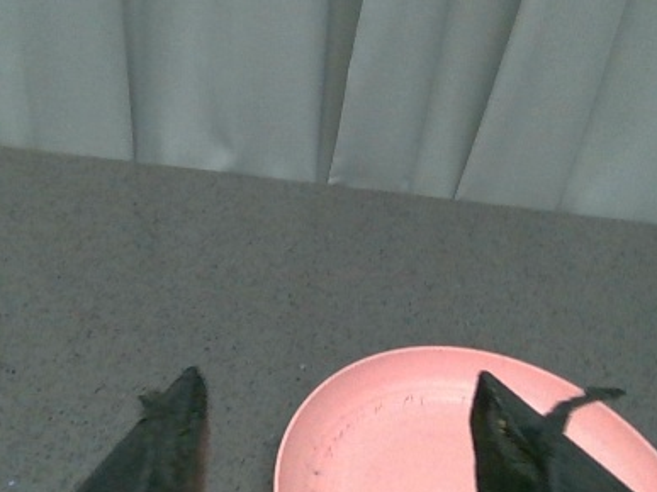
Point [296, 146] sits 66.3 cm from the camera.
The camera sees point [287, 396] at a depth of 44.1 cm.
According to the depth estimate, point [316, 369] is 46.6 cm from the camera.
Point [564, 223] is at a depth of 67.5 cm.
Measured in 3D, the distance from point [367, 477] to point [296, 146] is 36.3 cm.
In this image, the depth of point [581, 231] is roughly 66.4 cm.
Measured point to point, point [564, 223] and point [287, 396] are 36.5 cm apart.
